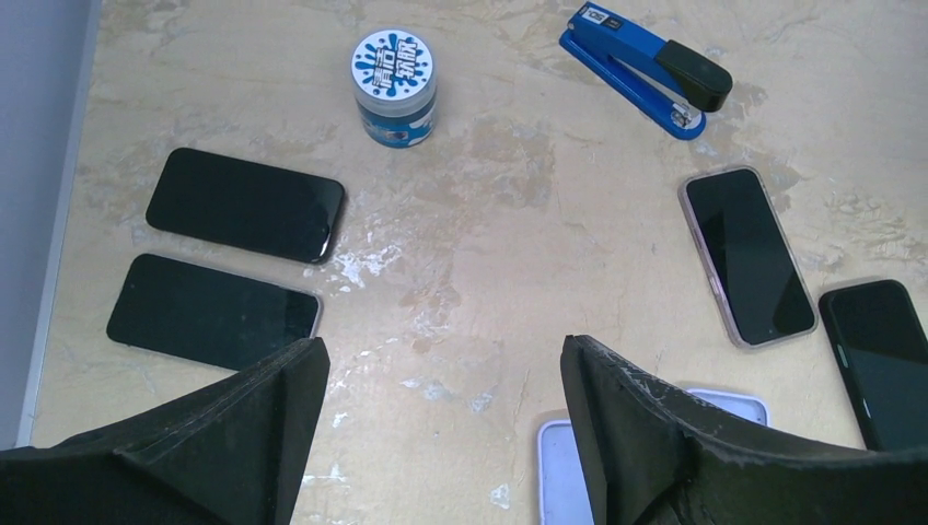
### How wide does the blue jar at pixel (391, 60) measure, in cm? Number only.
5.9

### Let me know the length of the blue jar at pixel (391, 60). Give it in cm. Number only.
8.6

### What's the range from the camera to the plain black phone at pixel (207, 316), in cm? Number only.
35.0

### What's the distance between the blue stapler at pixel (665, 77) and the plain black phone at pixel (207, 316), in cm? Number only.
40.7

### the depth at the blue jar at pixel (391, 60), in cm? Number only.
33.7

